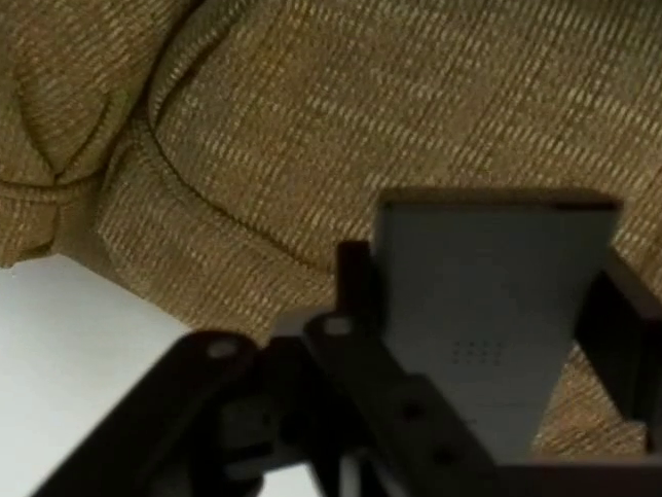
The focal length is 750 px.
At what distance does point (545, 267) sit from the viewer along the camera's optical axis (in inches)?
5.86

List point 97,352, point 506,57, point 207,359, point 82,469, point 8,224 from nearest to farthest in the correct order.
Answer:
point 82,469 → point 207,359 → point 506,57 → point 8,224 → point 97,352

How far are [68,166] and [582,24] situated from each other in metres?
0.222

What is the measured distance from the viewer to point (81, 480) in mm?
91

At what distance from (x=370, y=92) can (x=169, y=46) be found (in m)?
0.094

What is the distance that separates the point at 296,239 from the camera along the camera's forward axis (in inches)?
12.44

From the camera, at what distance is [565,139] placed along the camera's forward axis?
0.287 m

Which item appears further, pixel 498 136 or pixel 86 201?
pixel 86 201

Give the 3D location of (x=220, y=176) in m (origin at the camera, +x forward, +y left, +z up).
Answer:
(0.310, 0.046, 0.030)

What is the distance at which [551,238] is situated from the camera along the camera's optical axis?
145 millimetres

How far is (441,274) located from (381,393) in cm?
5.2

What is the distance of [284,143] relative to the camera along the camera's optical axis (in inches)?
11.84

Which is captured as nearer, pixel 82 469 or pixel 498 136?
pixel 82 469

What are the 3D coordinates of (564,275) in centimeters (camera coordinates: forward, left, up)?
(15.1, -4.7, -0.5)

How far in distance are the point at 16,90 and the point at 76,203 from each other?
7.2cm

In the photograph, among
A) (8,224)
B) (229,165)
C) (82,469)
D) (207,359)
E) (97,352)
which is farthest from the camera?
(97,352)

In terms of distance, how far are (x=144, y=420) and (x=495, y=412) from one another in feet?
0.305

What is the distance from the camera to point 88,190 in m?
0.349

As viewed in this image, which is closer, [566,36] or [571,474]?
[571,474]

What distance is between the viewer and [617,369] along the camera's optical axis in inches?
5.67

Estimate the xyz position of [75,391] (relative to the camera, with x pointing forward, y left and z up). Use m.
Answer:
(0.458, 0.153, -0.085)

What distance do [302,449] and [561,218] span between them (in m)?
0.065

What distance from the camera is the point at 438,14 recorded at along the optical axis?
285mm
